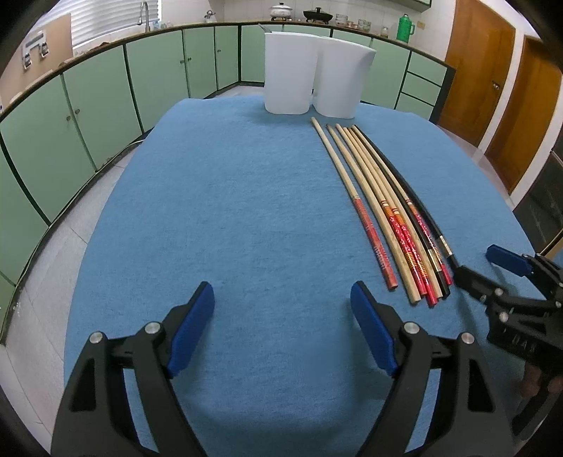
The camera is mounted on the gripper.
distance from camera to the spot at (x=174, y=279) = 12 centimeters.
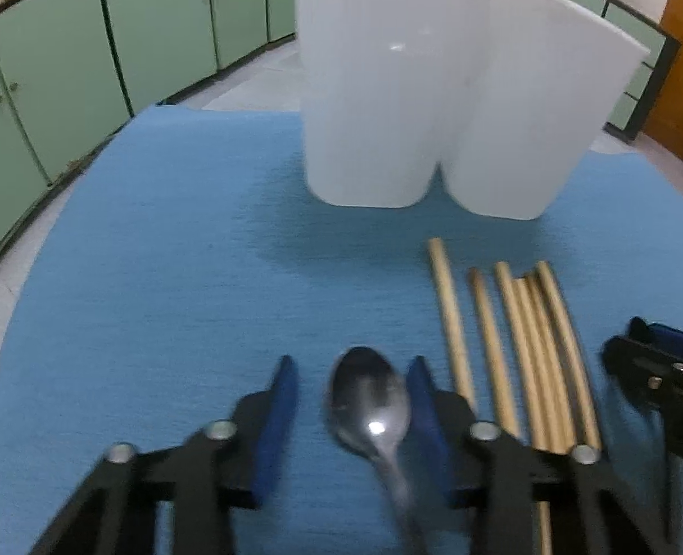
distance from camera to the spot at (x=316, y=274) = 15 centimeters.
